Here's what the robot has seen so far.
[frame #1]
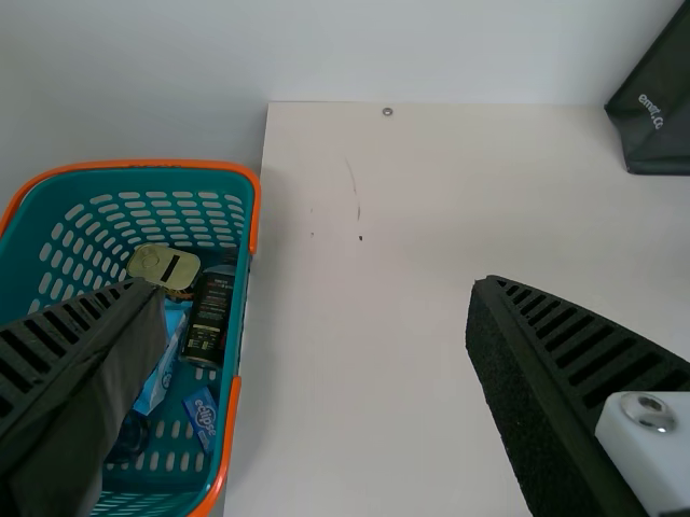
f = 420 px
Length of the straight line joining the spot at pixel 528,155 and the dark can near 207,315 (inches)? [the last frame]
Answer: 18.5
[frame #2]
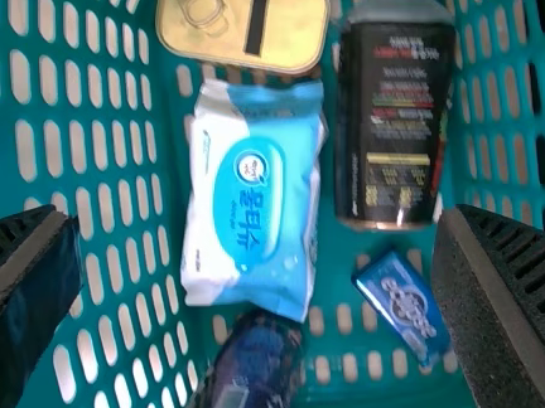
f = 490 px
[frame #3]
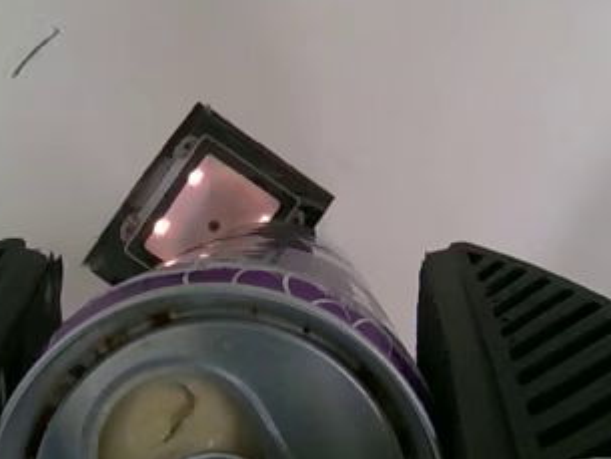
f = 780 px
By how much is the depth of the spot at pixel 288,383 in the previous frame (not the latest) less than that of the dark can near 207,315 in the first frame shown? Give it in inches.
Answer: 9.8
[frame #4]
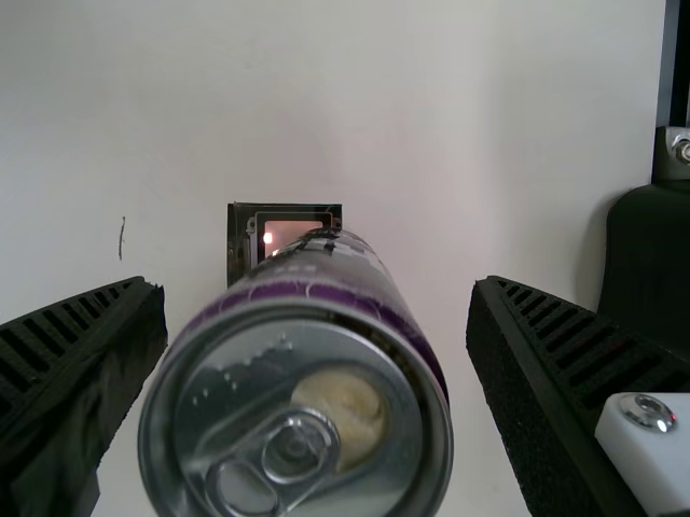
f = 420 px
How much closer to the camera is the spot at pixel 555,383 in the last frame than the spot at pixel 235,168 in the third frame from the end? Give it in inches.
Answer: 8.6
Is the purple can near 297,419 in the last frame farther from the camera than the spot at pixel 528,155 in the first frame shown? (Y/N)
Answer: N
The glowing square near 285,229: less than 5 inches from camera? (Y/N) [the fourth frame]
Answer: N
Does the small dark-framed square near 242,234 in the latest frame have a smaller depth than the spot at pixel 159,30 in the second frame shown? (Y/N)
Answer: Y
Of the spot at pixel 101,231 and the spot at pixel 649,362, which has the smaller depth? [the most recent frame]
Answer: spot at pixel 649,362
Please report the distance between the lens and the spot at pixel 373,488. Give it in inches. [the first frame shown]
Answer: 15.1
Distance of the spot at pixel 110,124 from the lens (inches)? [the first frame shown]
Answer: 24.8
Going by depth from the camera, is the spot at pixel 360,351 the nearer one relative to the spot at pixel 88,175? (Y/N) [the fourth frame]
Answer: Y
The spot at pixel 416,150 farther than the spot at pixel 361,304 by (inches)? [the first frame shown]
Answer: 3.8
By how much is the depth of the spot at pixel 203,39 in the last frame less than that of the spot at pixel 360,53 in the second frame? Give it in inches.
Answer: 2.3
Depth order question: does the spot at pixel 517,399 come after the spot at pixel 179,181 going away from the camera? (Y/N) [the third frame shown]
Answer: N
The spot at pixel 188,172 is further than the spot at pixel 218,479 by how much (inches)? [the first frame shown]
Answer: 6.7
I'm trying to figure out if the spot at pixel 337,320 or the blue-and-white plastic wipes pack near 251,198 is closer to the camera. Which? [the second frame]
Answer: blue-and-white plastic wipes pack near 251,198
